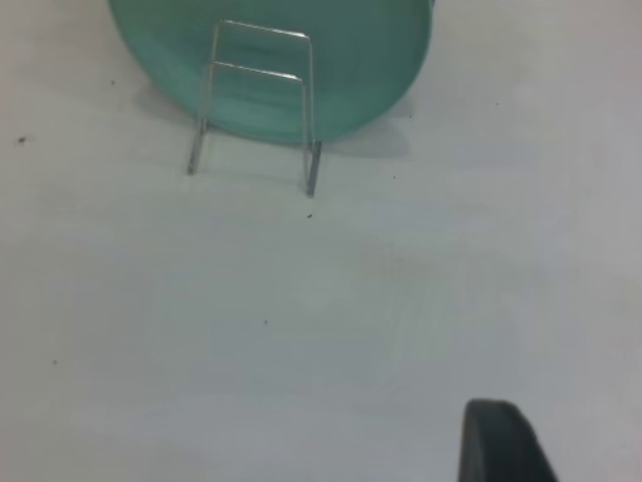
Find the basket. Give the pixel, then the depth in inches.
no basket in this image
Do you have the green plate in sight? Yes or no?
yes
Distance between the surface at (563, 207) and the rack seen at (263, 73) please
Give it in inches. Digits only.
9.0
